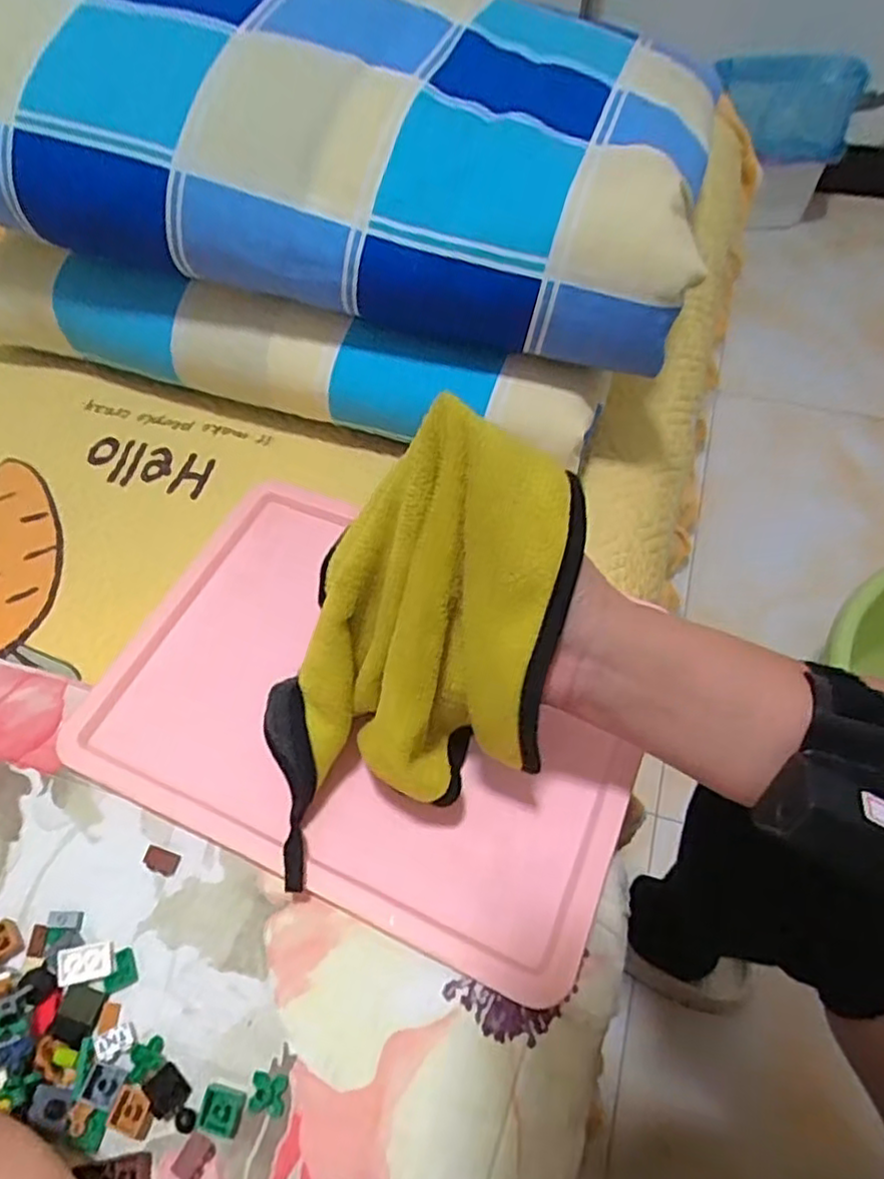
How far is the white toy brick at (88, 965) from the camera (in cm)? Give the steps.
Endpoints: (55, 965), (114, 965)
Physical size ≈ 3.0 cm
Size in pixels = 114 - 55 = 59 px
Focal length ≈ 680 px
Depth = focal length · physical size / size in pixels = 680 · 3.0 / 59 = 34.6 cm
